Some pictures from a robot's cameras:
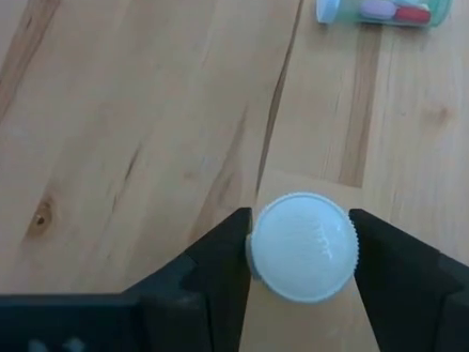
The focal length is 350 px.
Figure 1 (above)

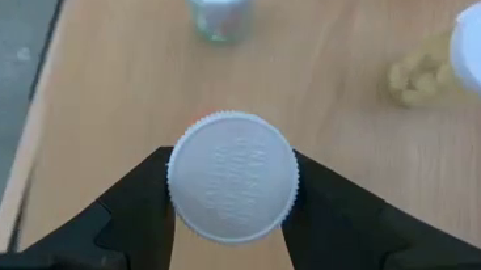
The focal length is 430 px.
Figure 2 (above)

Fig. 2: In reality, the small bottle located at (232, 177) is 0.026 m wide.
